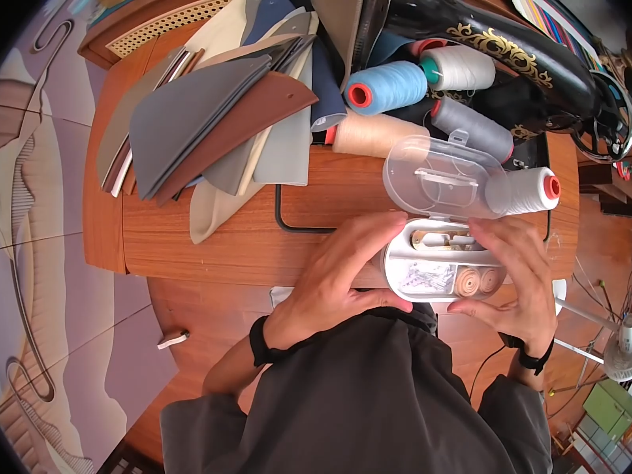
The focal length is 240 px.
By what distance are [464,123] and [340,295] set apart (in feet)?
0.765

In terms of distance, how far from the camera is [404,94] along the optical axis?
199mm

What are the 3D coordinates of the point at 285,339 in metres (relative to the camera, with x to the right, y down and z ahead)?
(-0.034, 0.111, 0.247)

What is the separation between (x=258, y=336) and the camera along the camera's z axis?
0.861ft

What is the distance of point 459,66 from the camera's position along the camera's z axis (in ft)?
0.641

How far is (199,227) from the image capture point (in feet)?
0.881

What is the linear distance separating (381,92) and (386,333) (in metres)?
0.343

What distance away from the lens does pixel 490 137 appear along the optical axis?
210 millimetres

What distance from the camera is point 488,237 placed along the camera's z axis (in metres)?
0.159

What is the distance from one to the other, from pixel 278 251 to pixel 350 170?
0.124 m

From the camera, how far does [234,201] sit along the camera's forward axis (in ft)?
0.804

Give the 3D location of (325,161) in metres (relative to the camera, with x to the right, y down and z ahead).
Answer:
(0.010, -0.088, 0.272)

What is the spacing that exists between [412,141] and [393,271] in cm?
13.4

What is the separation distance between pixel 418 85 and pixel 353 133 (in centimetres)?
9.8

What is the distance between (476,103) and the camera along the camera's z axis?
0.245 meters

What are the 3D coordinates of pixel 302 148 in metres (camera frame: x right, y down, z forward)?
(-0.013, -0.078, 0.204)

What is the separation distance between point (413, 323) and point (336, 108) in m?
0.412

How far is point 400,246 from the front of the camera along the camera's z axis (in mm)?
201
